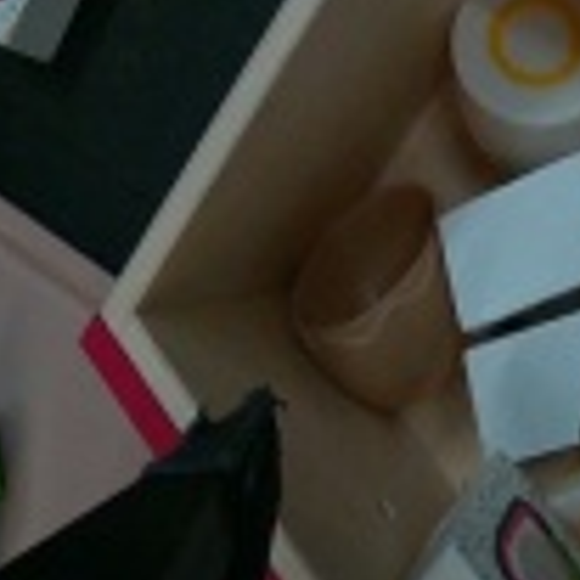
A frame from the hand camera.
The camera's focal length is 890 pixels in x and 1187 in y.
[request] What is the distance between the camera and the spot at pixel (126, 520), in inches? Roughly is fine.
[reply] 4
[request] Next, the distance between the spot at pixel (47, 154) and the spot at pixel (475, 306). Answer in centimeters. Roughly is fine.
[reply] 15
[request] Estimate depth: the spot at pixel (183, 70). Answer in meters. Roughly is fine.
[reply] 0.27
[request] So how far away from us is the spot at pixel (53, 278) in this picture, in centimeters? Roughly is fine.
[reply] 28
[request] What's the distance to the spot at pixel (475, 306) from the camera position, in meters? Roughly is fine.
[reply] 0.21
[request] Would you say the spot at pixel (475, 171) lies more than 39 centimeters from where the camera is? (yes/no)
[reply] No.
